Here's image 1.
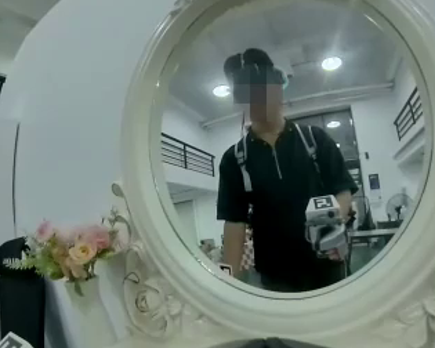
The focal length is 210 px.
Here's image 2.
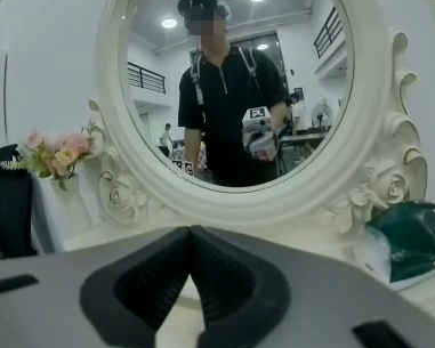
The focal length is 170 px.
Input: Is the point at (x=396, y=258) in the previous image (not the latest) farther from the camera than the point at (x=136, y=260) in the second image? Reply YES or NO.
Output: YES
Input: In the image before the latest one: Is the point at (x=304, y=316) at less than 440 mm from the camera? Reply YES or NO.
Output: YES
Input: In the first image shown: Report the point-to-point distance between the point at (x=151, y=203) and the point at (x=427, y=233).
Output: 413 mm
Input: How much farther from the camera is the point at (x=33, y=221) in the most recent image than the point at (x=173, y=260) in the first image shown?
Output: 307 mm
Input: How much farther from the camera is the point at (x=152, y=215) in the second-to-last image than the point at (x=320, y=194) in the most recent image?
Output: 108 mm
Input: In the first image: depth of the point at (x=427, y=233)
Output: 158 mm
